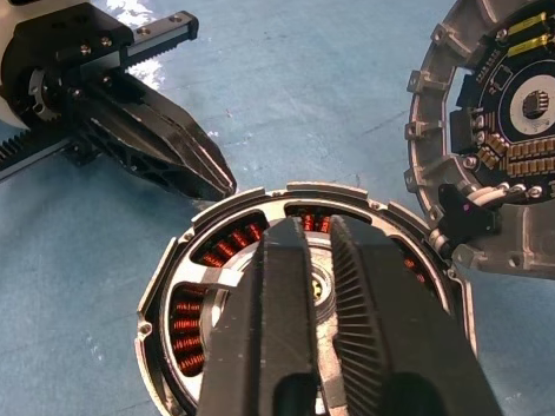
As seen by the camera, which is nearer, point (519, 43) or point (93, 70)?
point (519, 43)

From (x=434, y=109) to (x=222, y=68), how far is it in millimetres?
166

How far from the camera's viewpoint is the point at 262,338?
2.62 inches

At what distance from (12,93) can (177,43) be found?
75 mm

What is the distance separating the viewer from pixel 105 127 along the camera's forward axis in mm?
172

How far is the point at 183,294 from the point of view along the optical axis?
139mm

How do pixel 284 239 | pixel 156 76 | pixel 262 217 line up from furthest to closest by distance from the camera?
pixel 156 76, pixel 262 217, pixel 284 239

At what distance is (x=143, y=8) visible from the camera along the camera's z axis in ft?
1.17

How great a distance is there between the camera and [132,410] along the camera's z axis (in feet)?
0.48

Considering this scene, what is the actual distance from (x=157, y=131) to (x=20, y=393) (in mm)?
100

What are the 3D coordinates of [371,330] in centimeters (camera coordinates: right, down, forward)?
(1.4, 1.8, 6.9)

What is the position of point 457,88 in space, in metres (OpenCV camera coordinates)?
(0.059, -0.039, 0.152)

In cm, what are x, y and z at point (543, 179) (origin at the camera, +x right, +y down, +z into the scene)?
(6.8, -0.7, 12.0)

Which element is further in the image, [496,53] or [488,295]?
[488,295]

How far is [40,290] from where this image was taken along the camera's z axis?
179mm

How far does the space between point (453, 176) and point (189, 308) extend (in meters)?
0.09

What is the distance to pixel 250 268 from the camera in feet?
0.28

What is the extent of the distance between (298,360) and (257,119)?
0.635 feet

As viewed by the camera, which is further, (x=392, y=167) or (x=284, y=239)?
(x=392, y=167)

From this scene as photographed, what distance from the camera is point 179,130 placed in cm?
17.7

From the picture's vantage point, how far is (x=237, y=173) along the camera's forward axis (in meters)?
0.22

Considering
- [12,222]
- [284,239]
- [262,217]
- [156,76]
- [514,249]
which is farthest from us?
[156,76]

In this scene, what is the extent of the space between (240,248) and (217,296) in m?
0.02
